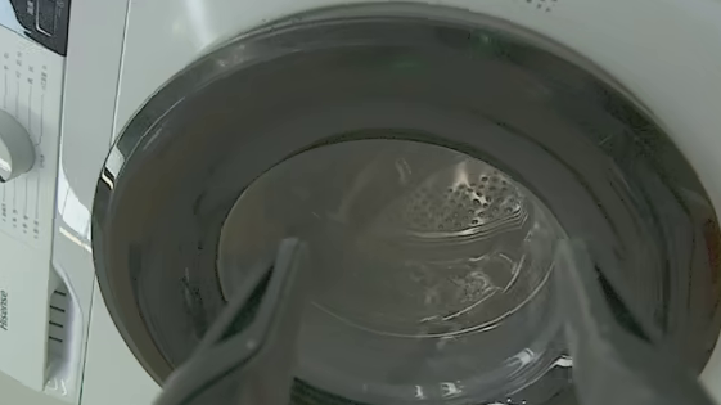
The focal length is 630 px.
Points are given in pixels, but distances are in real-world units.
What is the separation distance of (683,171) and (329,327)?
37.1cm

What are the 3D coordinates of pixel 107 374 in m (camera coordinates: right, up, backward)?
(-0.251, -0.172, -0.656)

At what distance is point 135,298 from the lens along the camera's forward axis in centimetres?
53.9

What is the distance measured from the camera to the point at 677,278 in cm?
43.6

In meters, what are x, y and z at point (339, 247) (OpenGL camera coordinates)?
(-0.019, -0.041, -0.586)

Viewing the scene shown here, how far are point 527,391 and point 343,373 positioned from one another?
0.183 meters

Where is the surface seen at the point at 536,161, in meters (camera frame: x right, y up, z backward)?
(0.116, 0.028, -0.416)

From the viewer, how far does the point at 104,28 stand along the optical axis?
0.450 m

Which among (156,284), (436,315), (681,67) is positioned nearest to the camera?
(681,67)

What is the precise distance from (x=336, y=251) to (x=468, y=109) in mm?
233

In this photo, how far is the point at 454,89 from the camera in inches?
15.27

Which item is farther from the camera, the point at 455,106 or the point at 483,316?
the point at 483,316

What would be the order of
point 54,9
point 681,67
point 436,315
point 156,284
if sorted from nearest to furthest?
point 681,67 → point 54,9 → point 156,284 → point 436,315

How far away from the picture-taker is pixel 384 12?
0.381 meters

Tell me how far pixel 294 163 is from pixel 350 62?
12.1 centimetres

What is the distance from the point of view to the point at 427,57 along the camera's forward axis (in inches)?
14.66

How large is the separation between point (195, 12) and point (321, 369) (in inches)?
14.25

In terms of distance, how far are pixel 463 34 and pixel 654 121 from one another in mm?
130

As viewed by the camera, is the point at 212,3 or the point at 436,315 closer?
the point at 212,3

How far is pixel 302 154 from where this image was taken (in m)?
0.466

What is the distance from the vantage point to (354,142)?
1.470 feet

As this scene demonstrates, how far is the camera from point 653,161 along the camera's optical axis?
386 millimetres
